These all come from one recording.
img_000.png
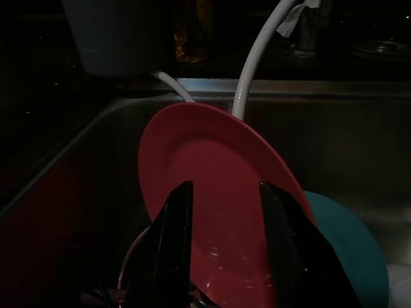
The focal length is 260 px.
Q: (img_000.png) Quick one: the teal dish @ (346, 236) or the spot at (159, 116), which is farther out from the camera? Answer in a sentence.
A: Depth comparison of the spot at (159, 116) and the teal dish @ (346, 236): the farther is the teal dish @ (346, 236).
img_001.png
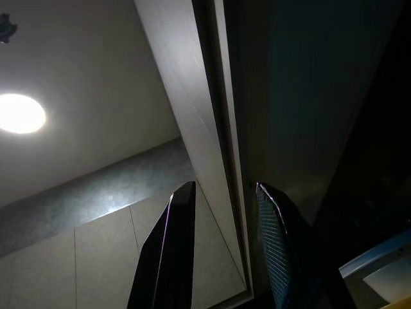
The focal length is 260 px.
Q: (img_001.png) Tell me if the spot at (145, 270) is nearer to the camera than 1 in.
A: no
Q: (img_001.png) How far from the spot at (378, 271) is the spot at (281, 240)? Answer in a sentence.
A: As the crow flies, the spot at (281, 240) to the spot at (378, 271) is 21.3 in.
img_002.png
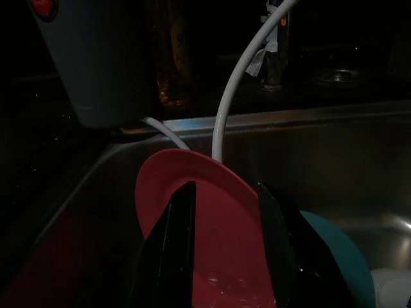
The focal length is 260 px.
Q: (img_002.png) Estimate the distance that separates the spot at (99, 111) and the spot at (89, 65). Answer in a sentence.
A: The straight-line distance between the spot at (99, 111) and the spot at (89, 65) is 2.3 in.
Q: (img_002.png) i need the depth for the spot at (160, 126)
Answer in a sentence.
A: The spot at (160, 126) sits 14.3 in from the camera.
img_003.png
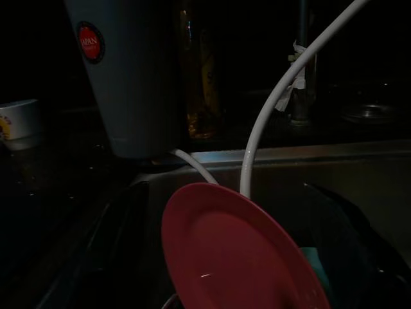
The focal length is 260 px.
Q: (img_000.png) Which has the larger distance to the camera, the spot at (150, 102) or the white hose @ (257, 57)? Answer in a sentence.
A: Of the two, the spot at (150, 102) and the white hose @ (257, 57), the farther is the spot at (150, 102).
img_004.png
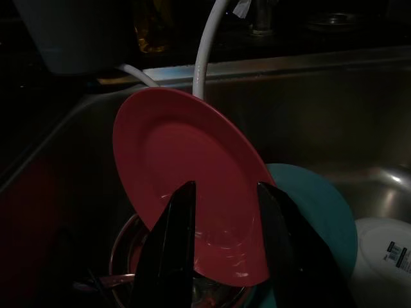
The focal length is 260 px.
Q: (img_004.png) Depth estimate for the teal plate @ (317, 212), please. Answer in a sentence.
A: The range from the camera to the teal plate @ (317, 212) is 12.0 in.
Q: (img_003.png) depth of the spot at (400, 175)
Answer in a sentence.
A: The spot at (400, 175) appears at a camera distance of 13.5 in.
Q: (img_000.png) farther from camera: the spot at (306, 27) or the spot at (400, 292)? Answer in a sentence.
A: Between the spot at (306, 27) and the spot at (400, 292), the object deeper in the scene is the spot at (306, 27).
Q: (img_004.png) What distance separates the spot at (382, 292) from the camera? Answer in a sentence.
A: Measured from the camera, the spot at (382, 292) is 10.8 in away.
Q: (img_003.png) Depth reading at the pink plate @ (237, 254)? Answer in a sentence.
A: The estimated depth of the pink plate @ (237, 254) from the camera is 9.8 in.
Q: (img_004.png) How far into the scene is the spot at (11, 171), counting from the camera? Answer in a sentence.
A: The spot at (11, 171) sits 8.6 in from the camera.
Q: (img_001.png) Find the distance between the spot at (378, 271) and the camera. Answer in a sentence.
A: From the look of it, the spot at (378, 271) is 18.9 in from the camera.
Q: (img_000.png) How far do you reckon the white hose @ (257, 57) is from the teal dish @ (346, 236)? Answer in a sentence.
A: The 3D distance between the white hose @ (257, 57) and the teal dish @ (346, 236) comes to 9.8 in.
